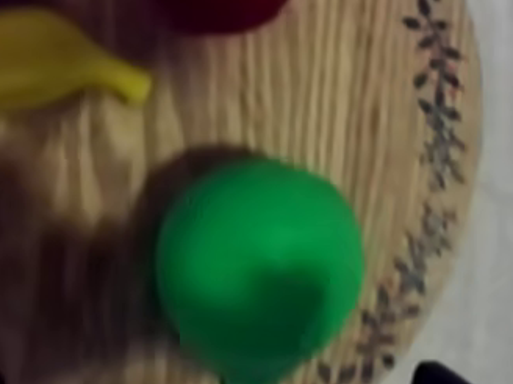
The physical width of the pear comes out to 6.9 centimetres.
Of the pair the pear and the board, the one farther out is the board.
Straight-line distance, the board seen at (377, 99) to the pear seen at (258, 272): 10.4 centimetres.
